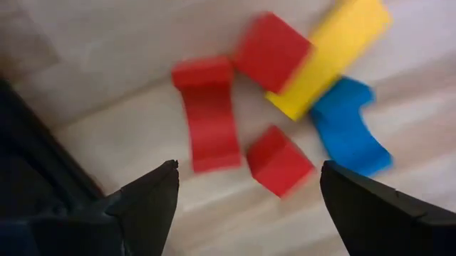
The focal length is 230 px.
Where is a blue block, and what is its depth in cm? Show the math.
Pixel: (355, 149)
Opposite edges: (333, 87), (373, 173)
Apparent span = √((373 - 333)² + (173 - 87)²) = 95 px
Actual span ≈ 6.1 cm
Distance = focal length × actual span / apparent span = 230 × 6.1 / 95 = 14.8 cm
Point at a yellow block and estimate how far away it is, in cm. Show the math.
Pixel: (357, 22)
Opposite edges: (310, 36), (344, 69)
Apparent span = √((344 - 310)² + (69 - 36)²) = 47 px
Actual span ≈ 2.6 cm
Distance = focal length × actual span / apparent span = 230 × 2.6 / 47 = 12.7 cm
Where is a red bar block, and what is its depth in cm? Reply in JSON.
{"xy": [201, 75], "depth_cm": 11.0}
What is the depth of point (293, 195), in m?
0.188
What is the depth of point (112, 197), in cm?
7.0
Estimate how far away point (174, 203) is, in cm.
9.6
